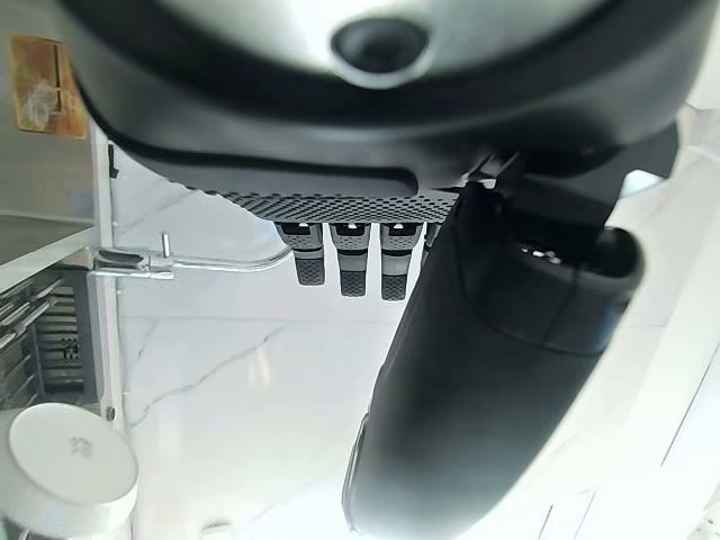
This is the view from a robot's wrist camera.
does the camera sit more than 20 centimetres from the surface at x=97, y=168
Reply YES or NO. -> YES.
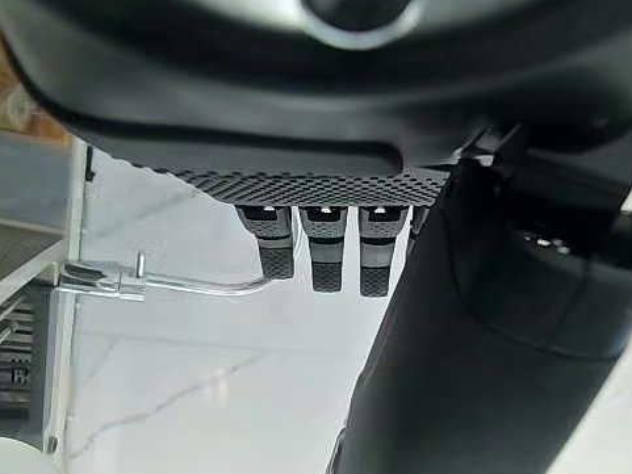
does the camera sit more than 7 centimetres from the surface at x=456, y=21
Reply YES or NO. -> NO.
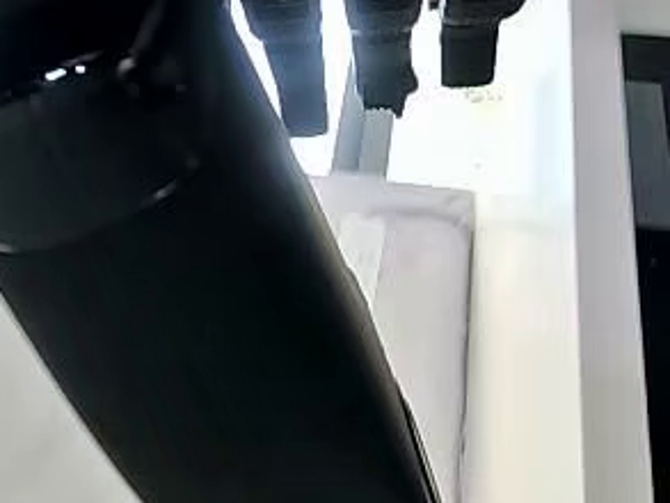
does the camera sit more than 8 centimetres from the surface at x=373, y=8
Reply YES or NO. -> YES.
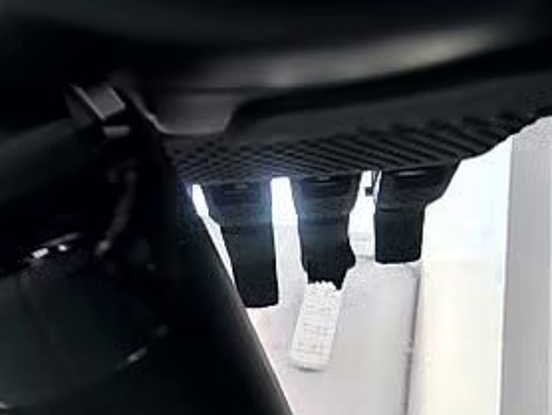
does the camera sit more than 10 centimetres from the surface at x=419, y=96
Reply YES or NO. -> NO.
